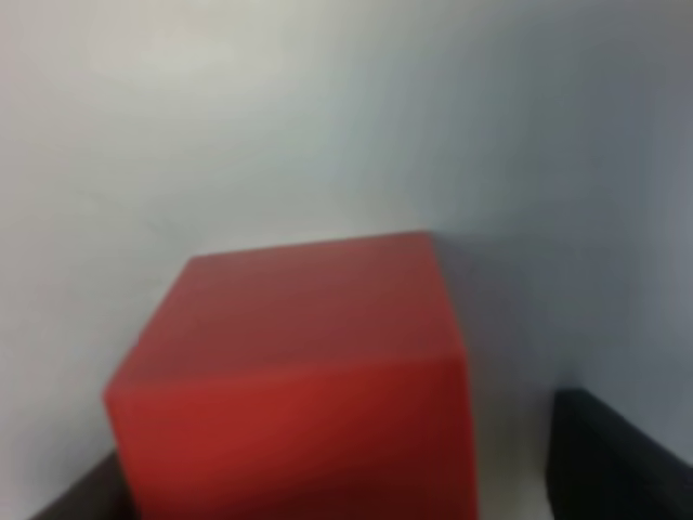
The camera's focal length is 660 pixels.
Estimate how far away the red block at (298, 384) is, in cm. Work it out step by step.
Physical span ≈ 4.6 cm
Edge pixels: (105, 396), (466, 374)
Apparent span = sqrt((466 - 105)^2 + (396 - 374)^2) = 362 px
Distance = focal length * physical span / apparent span = 660 * 4.6 / 362 = 8.4 cm
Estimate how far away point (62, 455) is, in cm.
14.0
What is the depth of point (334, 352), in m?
0.087
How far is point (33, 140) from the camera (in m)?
0.114
